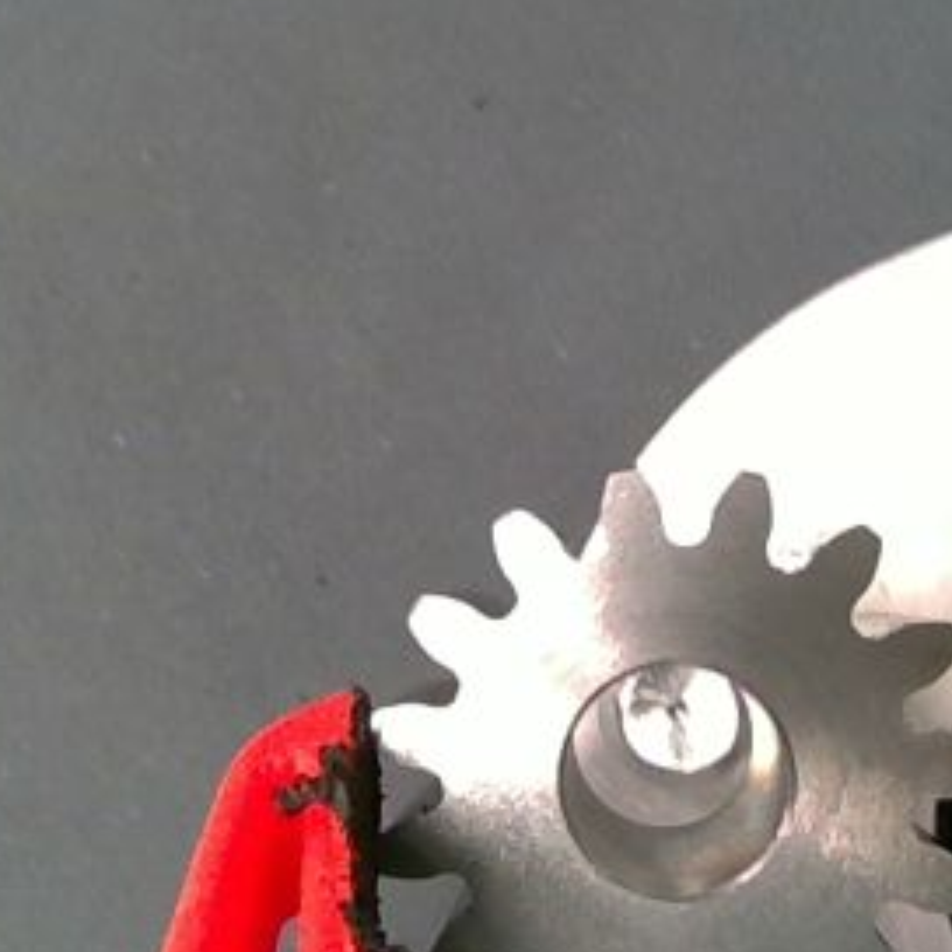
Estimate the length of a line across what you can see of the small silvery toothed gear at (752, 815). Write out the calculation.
Actual span ≈ 3.6 cm
Endpoints: (428, 653), (938, 908)
Span in the image = √((938 - 428)² + (908 - 653)²) = 570 px
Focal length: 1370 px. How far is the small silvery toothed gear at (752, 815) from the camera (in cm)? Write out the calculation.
Depth = focal length · actual span / span in the image = 1370 · 3.6 / 570 = 8.7 cm
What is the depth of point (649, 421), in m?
0.154
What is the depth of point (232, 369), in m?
0.160
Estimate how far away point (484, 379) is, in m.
0.157
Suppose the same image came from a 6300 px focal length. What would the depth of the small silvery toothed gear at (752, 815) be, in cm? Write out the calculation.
Depth = focal length · actual span / span in the image = 6300 · 3.6 / 570 = 39.8 cm
